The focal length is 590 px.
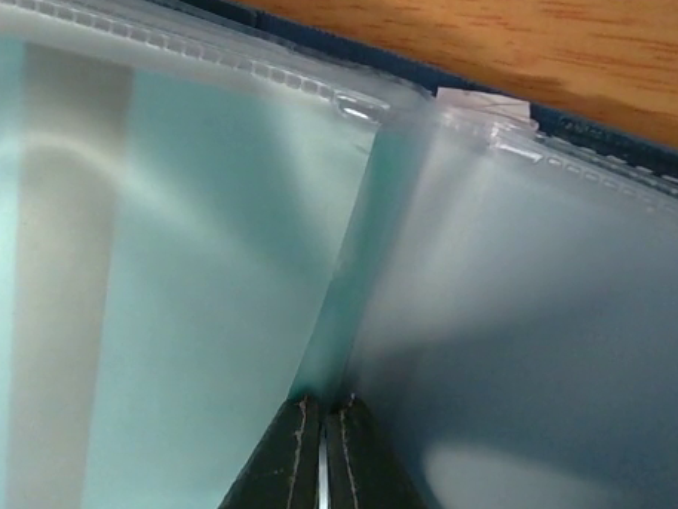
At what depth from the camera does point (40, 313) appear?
9.9 centimetres

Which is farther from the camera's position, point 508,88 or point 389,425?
point 389,425

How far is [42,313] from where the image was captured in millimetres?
99

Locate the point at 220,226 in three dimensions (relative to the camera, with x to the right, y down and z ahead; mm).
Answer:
(-19, -4, 90)

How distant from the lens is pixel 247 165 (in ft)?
0.28

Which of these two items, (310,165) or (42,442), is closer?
(310,165)

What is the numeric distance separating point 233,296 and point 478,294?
1.51 inches

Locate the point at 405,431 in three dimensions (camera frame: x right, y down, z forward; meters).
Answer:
(0.010, 0.027, 0.093)

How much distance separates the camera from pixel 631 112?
67 millimetres

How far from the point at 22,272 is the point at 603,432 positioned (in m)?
0.09

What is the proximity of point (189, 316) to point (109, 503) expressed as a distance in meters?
0.05

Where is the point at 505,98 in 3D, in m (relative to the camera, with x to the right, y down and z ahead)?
(0.021, -0.020, 0.073)

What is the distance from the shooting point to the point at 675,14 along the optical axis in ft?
0.20

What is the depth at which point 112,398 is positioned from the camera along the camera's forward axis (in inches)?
4.09

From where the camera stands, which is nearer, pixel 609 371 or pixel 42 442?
pixel 609 371

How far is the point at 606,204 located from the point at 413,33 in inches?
1.29

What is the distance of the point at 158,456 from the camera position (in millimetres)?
109

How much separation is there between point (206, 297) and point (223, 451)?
1.21 inches

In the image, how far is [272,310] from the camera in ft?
0.31

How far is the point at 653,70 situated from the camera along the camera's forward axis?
0.213 feet
